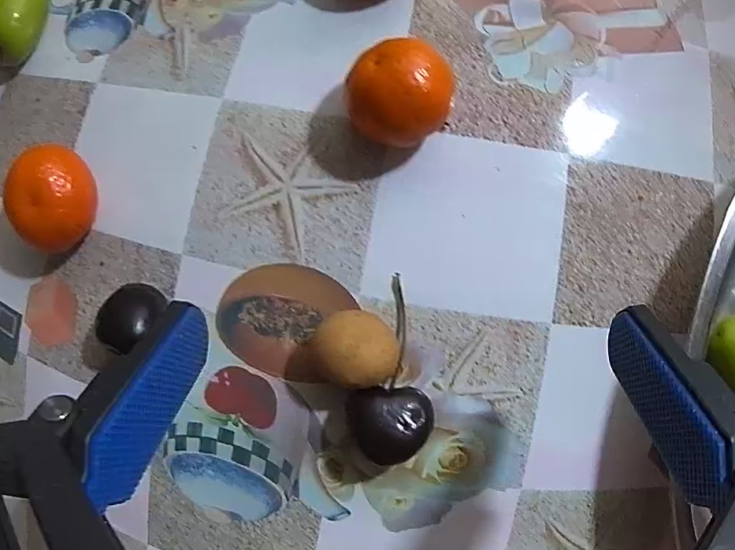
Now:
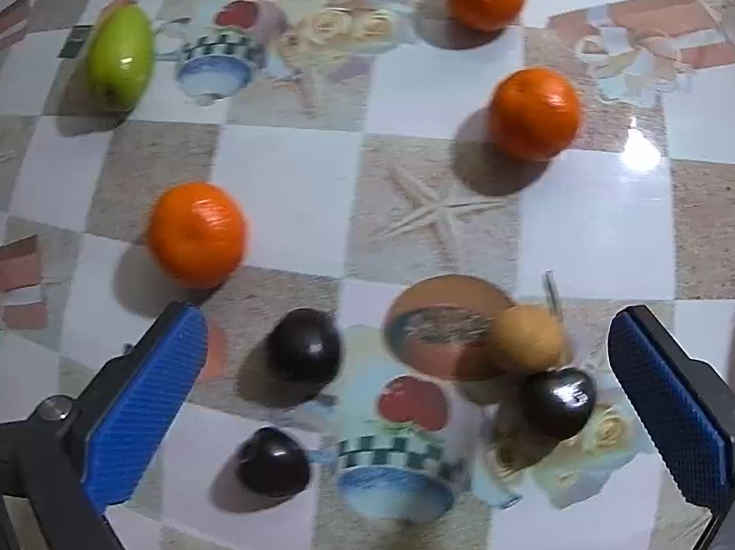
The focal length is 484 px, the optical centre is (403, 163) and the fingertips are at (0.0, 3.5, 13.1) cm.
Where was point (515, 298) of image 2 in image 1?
[358, 298]
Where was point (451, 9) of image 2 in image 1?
out of view
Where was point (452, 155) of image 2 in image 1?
[308, 130]
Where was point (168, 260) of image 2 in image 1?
[18, 223]
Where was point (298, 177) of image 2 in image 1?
[154, 143]
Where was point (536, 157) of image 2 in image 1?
[394, 141]
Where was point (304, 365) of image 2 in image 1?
[128, 342]
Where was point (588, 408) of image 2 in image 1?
[423, 433]
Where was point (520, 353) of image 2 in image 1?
[338, 365]
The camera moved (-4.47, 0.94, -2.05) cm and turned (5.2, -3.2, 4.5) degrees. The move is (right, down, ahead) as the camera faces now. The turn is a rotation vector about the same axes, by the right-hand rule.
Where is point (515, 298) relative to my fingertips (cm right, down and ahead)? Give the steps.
In image 1: (358, 298)
Lens distortion: small
With the camera's turn undone = (358, 298) rotated by (-5.2, 3.2, -4.5) degrees = (397, 348)
Parallax in x = 397 - 515 = -118 px
Pixels from centre = 397 - 403 = -6 px
Depth = (focal length · move right - pixels from centre · move ahead) / parallax = (484 · (-4.47) - (-6) · (-2.05)) / (-118) = (-2163.48 - 12.3) / (-118) = -2175.78 / (-118) = 18.4 cm
Right of the camera ≈ 4.5 cm
Down from the camera ≈ 5.4 cm
From the fingertips = (right, down, depth) - fingertips = (4.5, 5.4, 18.4) - (0.0, 3.5, 13.1) = (4.5, 1.9, 5.3) cm
If I closed now, would that point be between the fingertips? no
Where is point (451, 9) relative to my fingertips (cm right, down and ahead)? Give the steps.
In image 1: out of view, so can't triangulate
Depth ≈ 20.8 cm
Right of the camera ≈ 2.1 cm
Down from the camera ≈ -6.9 cm
From the fingertips = (right, down, depth) - fingertips = (2.1, -6.9, 20.8) - (0.0, 3.5, 13.1) = (2.1, -10.4, 7.7) cm
If I closed now, would that point be between the fingertips? no
